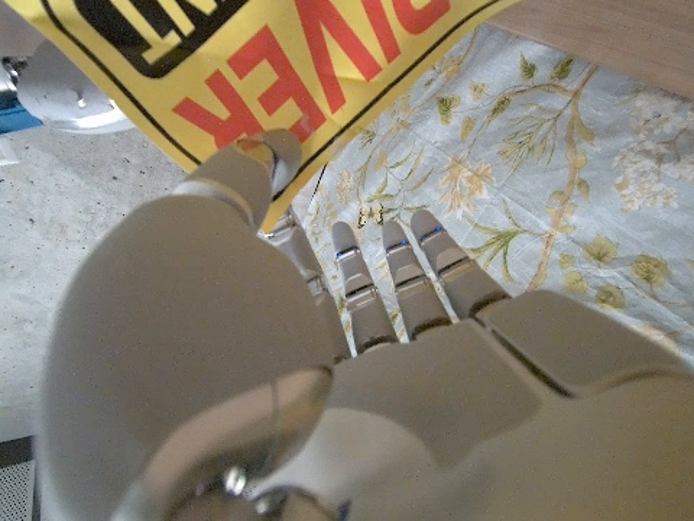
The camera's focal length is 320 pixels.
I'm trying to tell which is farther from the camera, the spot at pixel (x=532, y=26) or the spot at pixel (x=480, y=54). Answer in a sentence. The spot at pixel (x=480, y=54) is further.
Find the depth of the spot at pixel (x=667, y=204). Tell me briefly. Close to 353 mm.
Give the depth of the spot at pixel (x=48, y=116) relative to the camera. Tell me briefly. Close to 164 mm.
